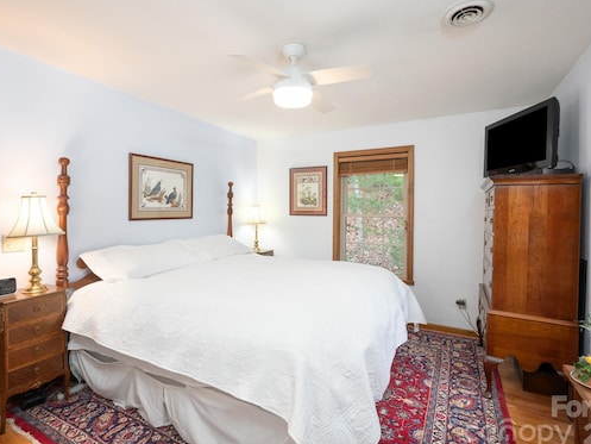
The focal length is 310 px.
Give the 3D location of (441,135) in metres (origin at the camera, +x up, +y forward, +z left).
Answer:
(1.00, 3.54, -1.67)

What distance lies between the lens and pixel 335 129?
13.3 feet

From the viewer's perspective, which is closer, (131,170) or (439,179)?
(131,170)

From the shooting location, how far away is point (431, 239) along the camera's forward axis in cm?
366

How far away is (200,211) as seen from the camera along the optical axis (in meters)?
3.77

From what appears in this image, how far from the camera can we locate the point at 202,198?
379 cm

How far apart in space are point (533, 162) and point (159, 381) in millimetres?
2977

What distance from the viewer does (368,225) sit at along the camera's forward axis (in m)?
4.13

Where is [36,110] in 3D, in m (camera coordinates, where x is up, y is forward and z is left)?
(0.83, 2.26, 1.91)

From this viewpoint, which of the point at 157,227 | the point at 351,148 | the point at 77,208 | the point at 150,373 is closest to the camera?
the point at 150,373

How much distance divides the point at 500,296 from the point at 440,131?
2.05 metres

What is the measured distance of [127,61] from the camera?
7.32 ft

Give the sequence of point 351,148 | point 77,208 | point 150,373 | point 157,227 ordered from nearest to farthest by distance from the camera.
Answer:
point 150,373 < point 77,208 < point 157,227 < point 351,148

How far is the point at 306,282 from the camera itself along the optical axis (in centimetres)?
231

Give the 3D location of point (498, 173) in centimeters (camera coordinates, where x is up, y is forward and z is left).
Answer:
(43, 270, -176)

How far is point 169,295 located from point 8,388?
1.09 m

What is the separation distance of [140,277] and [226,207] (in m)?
1.86

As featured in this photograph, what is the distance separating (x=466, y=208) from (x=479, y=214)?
140mm

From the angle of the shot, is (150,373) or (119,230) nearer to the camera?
(150,373)

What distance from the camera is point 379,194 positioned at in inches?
160

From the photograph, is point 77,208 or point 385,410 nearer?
point 385,410

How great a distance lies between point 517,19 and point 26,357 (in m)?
3.56

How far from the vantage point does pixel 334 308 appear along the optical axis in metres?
1.81
